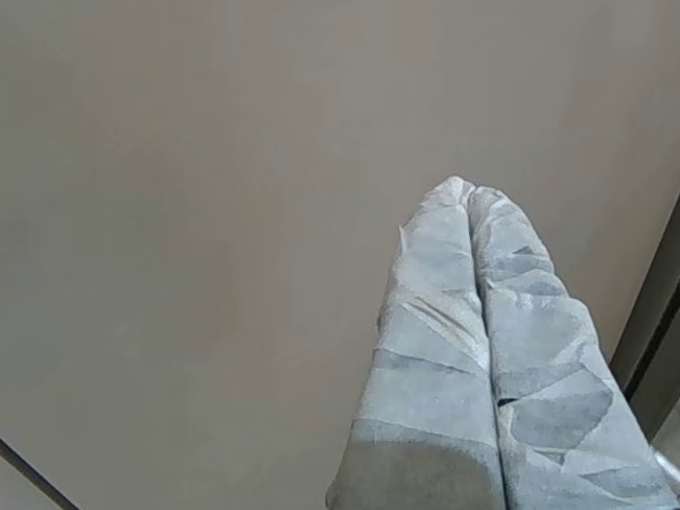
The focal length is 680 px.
How far away does the cabinet panel @ column 157, row 123 sit from the point where this was shot?
Roughly 21.2 cm.
How far away does the spot at pixel column 468, row 71 sit from the point where this was shot?
Roughly 29.4 cm.
How far away does the spot at pixel column 85, row 202 sit from the point where this was shot?
Roughly 21.1 cm.
How far away does the spot at pixel column 670, row 308 sit from the point where this was shot?
Roughly 76.5 cm.
How far away does the spot at pixel column 309, row 13 sit from the point where this was shot?
Roughly 22.3 cm.
How far away does the spot at pixel column 350, row 88 sit from the point where this was shot?
Roughly 25.5 cm.
quick q: the spot at pixel column 367, row 31 farther from cam than the spot at pixel column 654, row 301?
no
